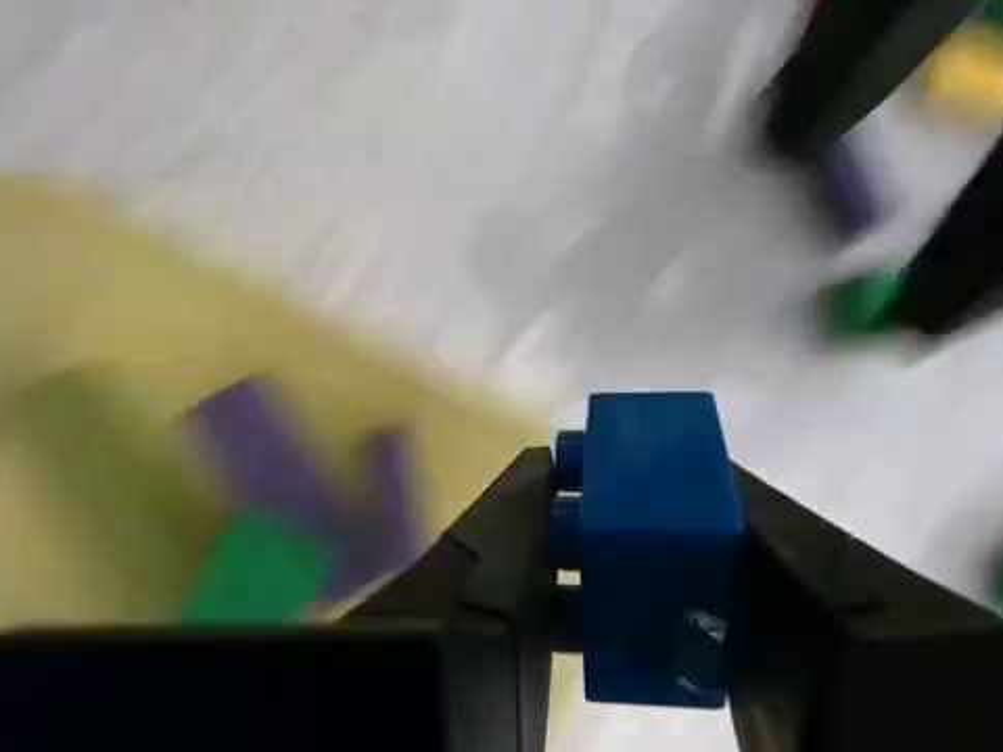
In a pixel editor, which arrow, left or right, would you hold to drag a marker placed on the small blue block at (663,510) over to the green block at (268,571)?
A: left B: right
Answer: A
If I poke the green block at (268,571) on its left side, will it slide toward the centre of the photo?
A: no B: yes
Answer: B
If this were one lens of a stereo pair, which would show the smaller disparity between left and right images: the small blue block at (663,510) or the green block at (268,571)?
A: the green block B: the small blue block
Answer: A
